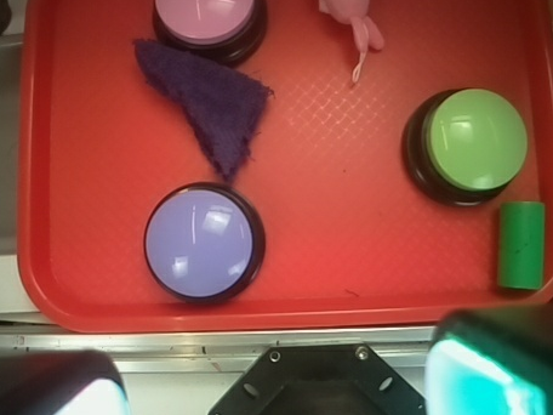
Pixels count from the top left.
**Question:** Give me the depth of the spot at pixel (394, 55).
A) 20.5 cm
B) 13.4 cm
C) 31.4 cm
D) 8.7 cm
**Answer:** C) 31.4 cm

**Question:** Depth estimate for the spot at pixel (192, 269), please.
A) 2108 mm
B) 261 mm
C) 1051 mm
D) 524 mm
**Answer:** B) 261 mm

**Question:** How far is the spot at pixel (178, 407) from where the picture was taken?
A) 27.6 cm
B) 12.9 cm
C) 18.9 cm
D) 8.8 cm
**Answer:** A) 27.6 cm

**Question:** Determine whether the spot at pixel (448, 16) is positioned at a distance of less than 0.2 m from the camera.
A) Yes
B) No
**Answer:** B) No

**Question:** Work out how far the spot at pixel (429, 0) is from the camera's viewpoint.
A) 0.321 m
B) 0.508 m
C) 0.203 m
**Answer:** A) 0.321 m

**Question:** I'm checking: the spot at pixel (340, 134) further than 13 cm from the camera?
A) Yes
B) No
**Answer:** A) Yes

